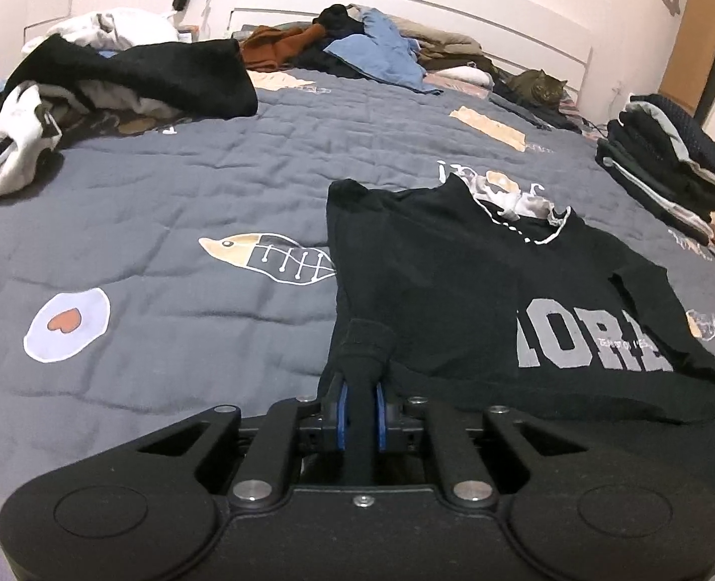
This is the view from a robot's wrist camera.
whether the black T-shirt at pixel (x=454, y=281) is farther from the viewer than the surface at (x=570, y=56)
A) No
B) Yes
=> A
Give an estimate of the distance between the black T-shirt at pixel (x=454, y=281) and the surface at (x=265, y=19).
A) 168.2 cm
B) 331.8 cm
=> A
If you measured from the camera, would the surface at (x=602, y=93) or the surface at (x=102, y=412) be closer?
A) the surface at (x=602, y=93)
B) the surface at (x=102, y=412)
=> B
